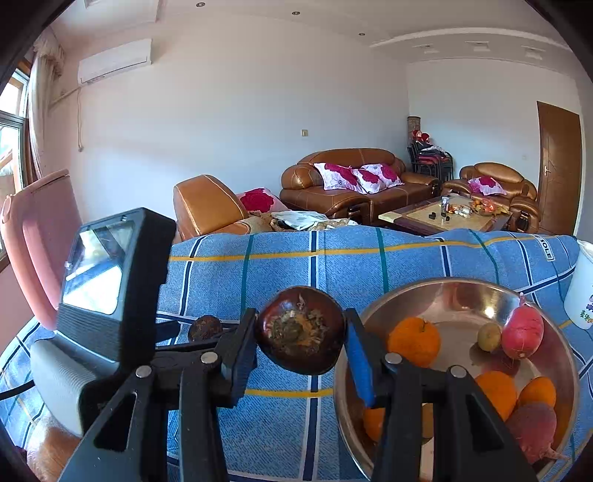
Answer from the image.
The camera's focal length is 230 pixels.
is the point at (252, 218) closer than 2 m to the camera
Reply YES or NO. YES
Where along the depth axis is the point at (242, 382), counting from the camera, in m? 0.08 m
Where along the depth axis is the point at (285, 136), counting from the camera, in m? 2.42 m
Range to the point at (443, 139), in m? 3.13 m
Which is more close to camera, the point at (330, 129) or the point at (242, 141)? the point at (242, 141)
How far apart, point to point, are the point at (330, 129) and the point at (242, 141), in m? 1.23 m
